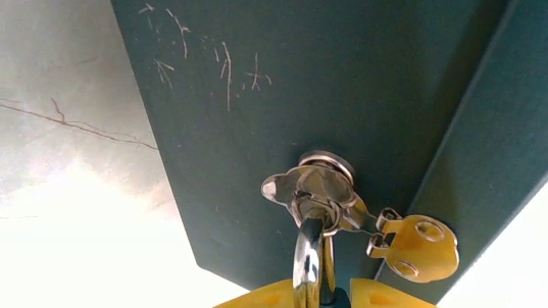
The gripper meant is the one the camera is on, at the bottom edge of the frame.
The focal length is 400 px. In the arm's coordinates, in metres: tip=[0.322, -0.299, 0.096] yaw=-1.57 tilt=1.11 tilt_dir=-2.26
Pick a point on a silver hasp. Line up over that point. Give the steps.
Silver hasp: pixel (317, 188)
Spot straight below the gripper: (97, 150)
Gap right in the image ≈ 0.014 m
Gap up in the image ≈ 0.025 m, after correcting for the viewing angle (in raw pixels, the point is below the landing spot)
Image right, in the arm's axes = (cos(yaw), sin(yaw)) = (cos(-1.57), sin(-1.57)) = (0.001, -1.000)
Image up, in the arm's axes = (-sin(yaw), cos(yaw)) = (1.000, 0.001)
Move = gap right * image right + gap up * image up = 0.014 * (0.001, -1.000) + 0.025 * (1.000, 0.001) = (0.025, -0.014) m
Goal = tip + move = (0.322, -0.299) + (0.025, -0.014) = (0.347, -0.313) m
Length of the move = sqrt(0.025^2 + (-0.014)^2) = 0.029 m
Lined up already (within 0.02 m)? 0.029 >= 0.02, so no
